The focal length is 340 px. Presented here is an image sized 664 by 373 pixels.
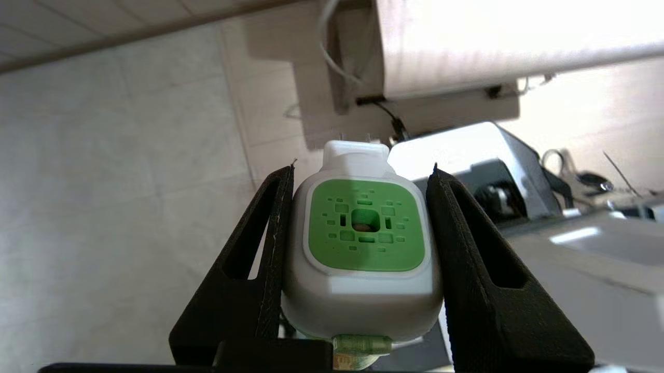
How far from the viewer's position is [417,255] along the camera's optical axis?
0.098 metres

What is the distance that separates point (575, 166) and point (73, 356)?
172.3cm

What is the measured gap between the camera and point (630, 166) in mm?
1009

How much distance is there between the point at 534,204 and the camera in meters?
0.816

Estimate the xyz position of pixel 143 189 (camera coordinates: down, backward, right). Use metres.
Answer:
(-0.011, -1.006, -0.570)

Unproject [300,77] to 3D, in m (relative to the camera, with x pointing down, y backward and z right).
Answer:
(-0.333, -0.968, -0.096)

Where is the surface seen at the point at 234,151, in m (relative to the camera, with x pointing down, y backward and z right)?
(-0.122, -0.990, -0.291)

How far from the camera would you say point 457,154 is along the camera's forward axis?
79.3 cm

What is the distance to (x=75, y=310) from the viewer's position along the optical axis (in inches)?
42.72

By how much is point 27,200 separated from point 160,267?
434 millimetres

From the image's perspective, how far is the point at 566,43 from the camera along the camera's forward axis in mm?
280

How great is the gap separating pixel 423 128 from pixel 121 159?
2.947ft

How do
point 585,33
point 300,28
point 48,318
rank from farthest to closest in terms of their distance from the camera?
point 48,318 > point 300,28 > point 585,33

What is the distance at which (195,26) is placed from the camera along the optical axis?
0.882 metres

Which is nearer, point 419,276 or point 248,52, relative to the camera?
point 419,276

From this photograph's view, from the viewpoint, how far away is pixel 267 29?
94.3cm

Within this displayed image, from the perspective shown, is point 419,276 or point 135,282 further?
point 135,282

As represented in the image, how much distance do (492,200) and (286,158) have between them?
0.579m

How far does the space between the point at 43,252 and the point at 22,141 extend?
1.127ft

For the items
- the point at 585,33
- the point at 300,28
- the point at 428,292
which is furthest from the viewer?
the point at 300,28

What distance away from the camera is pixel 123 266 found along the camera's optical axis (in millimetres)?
1056

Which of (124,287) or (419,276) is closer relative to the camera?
(419,276)

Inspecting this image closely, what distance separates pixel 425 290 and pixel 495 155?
31.33 inches
